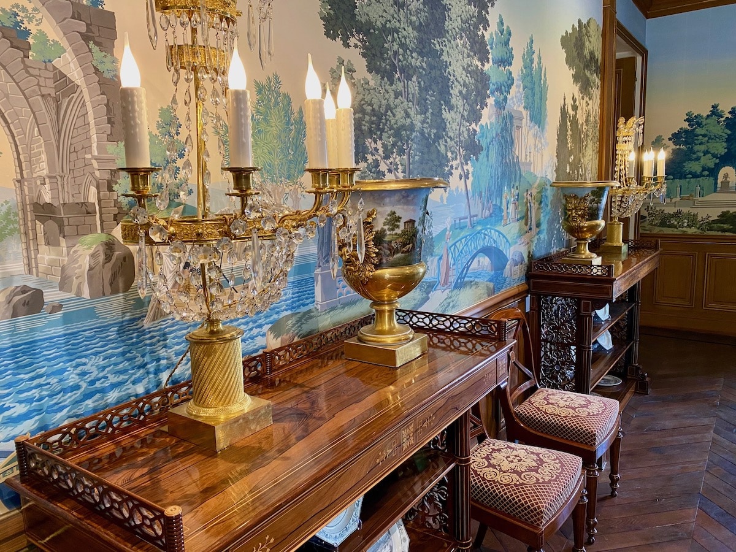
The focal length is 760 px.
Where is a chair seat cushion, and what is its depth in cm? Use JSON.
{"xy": [523, 479], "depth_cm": 252.0}
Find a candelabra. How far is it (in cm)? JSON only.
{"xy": [629, 181], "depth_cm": 438.9}
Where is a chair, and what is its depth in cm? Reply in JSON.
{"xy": [560, 418], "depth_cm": 300.9}
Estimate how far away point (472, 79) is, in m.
2.979
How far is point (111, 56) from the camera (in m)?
1.775
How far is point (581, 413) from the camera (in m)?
3.023
